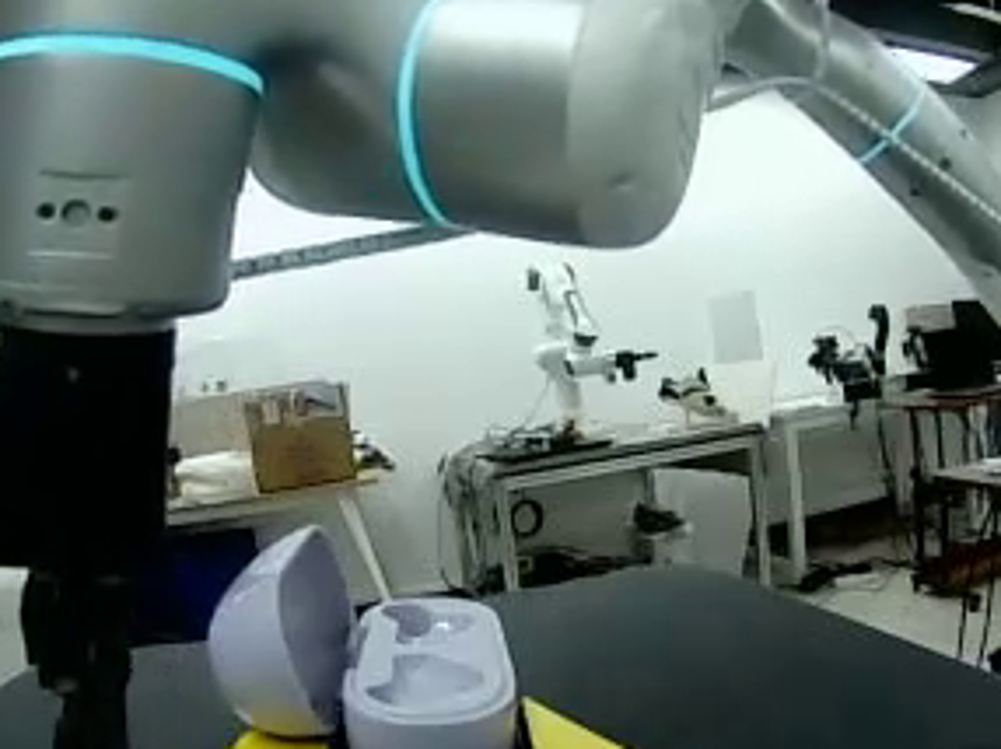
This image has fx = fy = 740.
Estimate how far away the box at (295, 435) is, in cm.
254.2
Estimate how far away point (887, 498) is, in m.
3.34
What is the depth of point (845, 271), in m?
3.33
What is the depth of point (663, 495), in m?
3.22
